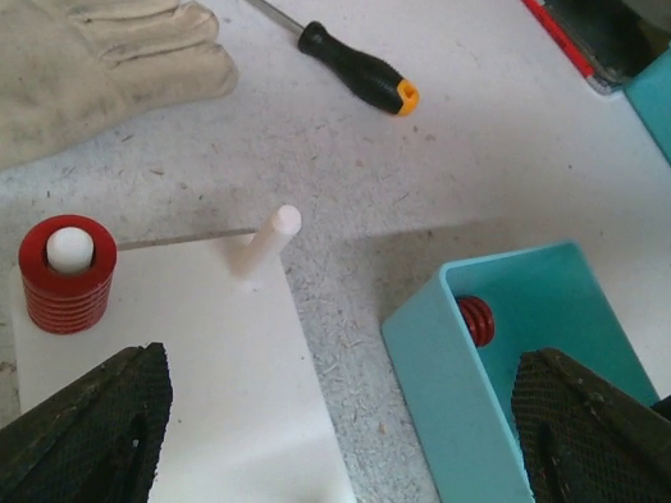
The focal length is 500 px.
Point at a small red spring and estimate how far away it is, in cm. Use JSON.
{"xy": [478, 314], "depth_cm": 28.7}
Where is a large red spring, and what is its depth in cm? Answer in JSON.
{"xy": [64, 303], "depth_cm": 16.7}
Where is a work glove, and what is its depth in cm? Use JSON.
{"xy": [53, 42], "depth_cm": 25.5}
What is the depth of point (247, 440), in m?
0.213
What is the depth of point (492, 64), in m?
0.488
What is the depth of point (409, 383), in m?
0.261
